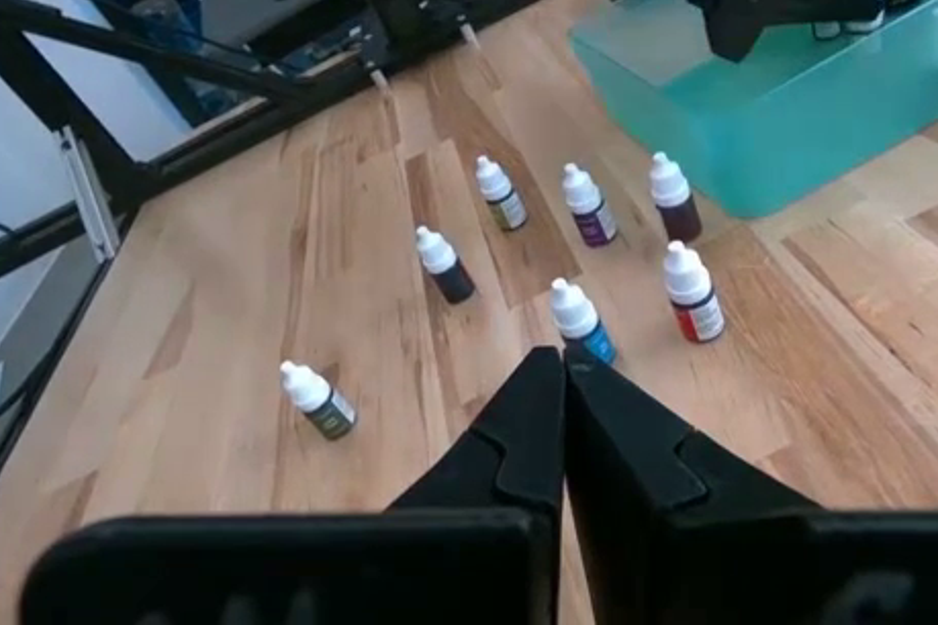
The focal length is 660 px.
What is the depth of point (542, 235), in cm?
39.2
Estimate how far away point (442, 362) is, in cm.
34.5
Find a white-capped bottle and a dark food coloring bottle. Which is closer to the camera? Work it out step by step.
White-capped bottle: pixel (689, 286), depth: about 26.9 cm
Dark food coloring bottle: pixel (440, 260), depth: about 36.1 cm
Comparison: 26.9 < 36.1
Closer: white-capped bottle
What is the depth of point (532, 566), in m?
0.04
